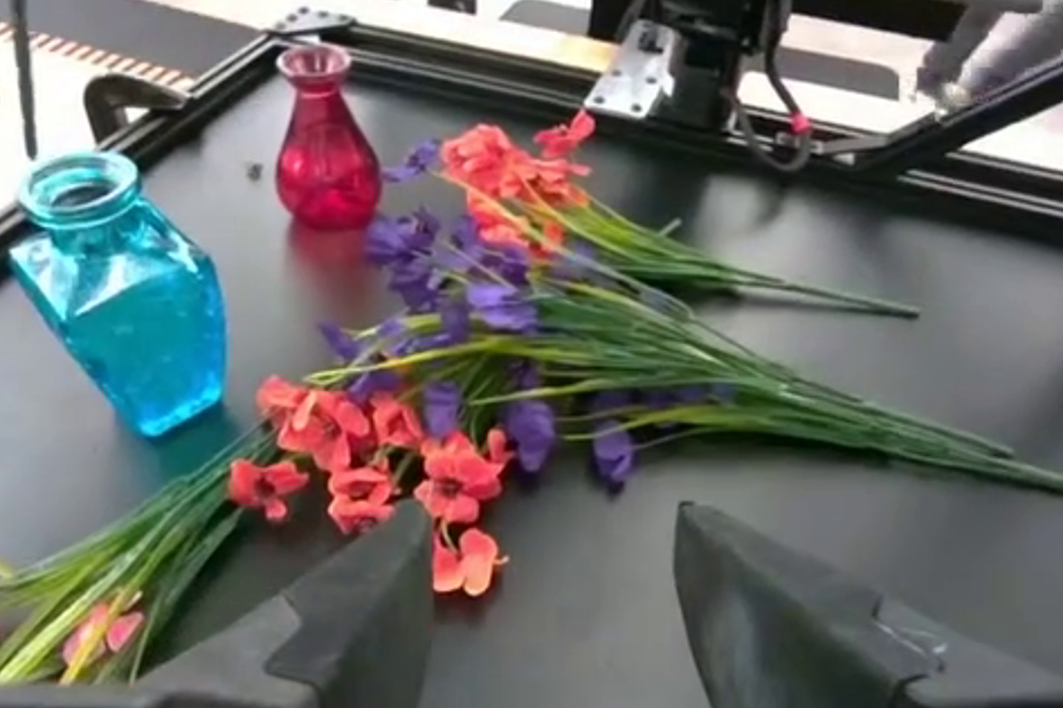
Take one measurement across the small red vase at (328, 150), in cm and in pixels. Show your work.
Physical size: about 11.0 cm
Endpoints: (328, 46), (328, 230)
Size in pixels = 230 - 46 = 184 px
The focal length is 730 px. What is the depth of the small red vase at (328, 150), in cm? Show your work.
Distance = focal length * physical size / size in pixels = 730 * 11.0 / 184 = 43.6 cm
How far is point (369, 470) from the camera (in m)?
0.329
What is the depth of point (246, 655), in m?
0.062
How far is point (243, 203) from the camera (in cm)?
50.1
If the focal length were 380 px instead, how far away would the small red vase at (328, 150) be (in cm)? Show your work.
Distance = focal length * physical size / size in pixels = 380 * 11.0 / 184 = 22.7 cm
